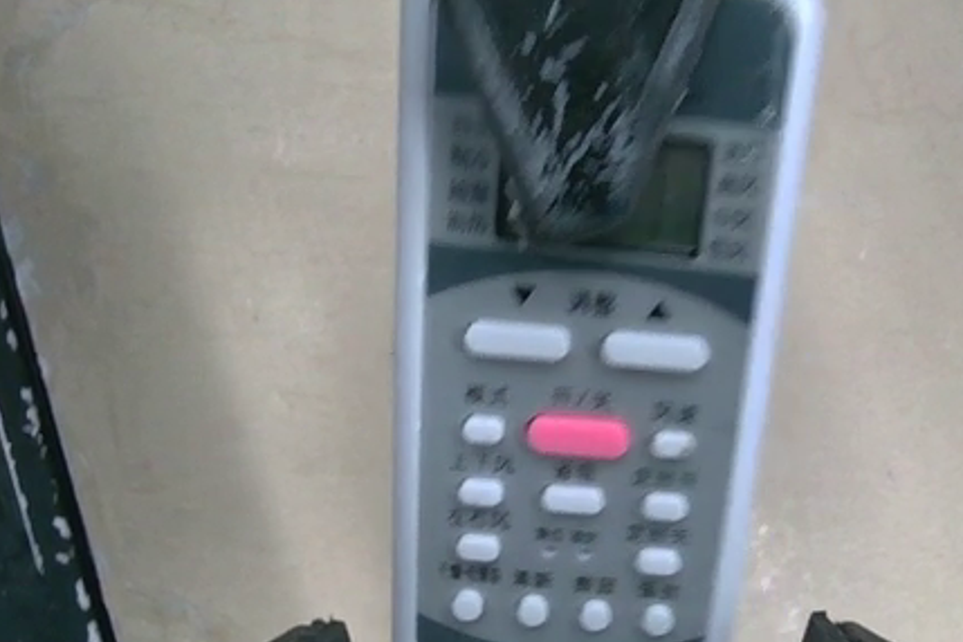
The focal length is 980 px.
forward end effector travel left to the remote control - 0.7 inches
